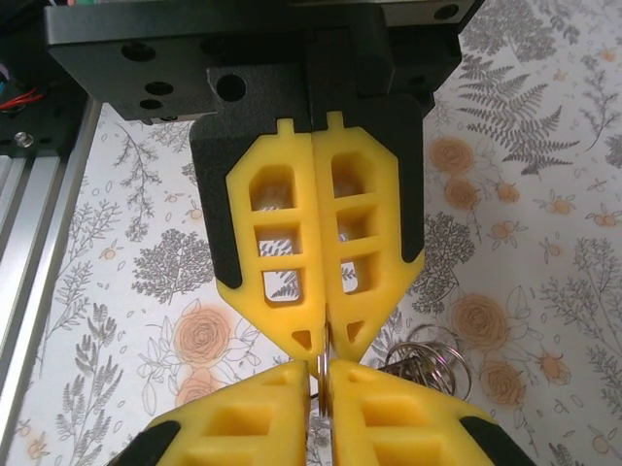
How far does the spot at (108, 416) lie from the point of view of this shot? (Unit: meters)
0.241 meters from the camera.

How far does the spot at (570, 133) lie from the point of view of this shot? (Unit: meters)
0.346 meters from the camera.

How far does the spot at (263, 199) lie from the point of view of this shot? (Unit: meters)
0.099 meters from the camera.

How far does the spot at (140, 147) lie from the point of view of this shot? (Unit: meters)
0.338 meters from the camera.

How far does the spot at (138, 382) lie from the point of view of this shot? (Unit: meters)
0.250 meters from the camera.

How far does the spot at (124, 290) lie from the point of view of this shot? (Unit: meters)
0.278 meters from the camera.

